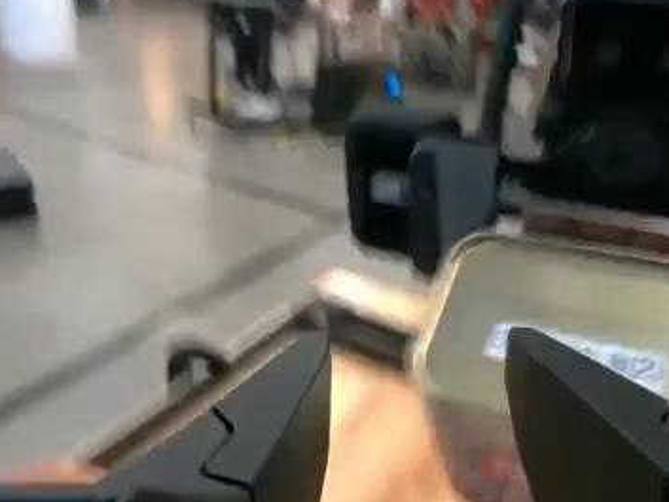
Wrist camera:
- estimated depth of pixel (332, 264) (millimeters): 2990
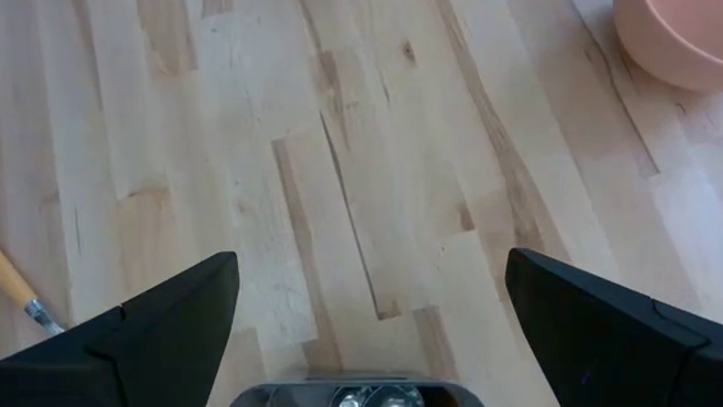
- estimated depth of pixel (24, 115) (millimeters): 339
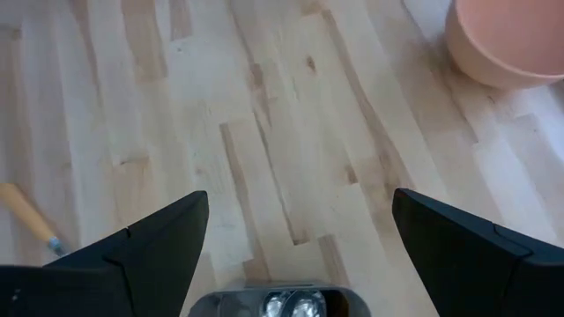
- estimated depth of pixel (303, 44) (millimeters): 359
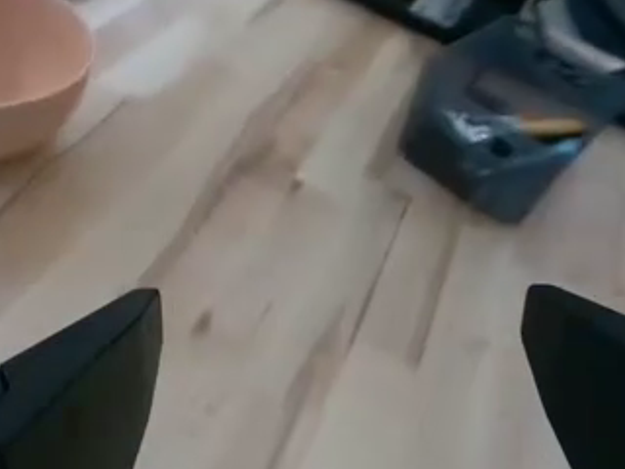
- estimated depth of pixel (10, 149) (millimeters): 374
